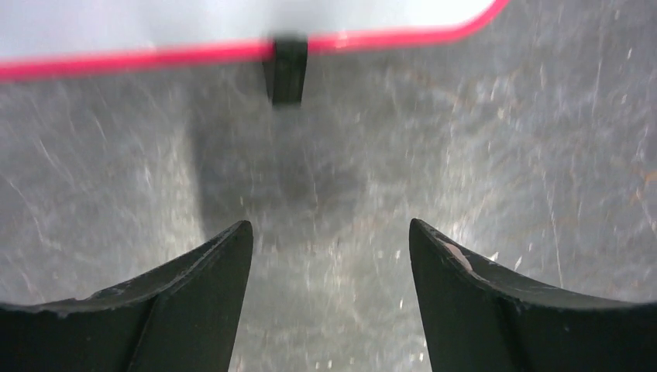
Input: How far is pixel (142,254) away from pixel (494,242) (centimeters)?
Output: 20.0 cm.
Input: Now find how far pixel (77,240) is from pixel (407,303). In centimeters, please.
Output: 17.7 cm.
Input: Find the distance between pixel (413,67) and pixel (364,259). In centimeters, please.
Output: 10.8 cm.
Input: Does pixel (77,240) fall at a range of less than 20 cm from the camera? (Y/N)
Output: Y.
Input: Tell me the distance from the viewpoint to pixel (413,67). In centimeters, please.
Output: 17.6 cm.
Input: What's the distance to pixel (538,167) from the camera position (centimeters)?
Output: 20.7 cm.
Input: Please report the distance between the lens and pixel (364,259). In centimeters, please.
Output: 19.1 cm.
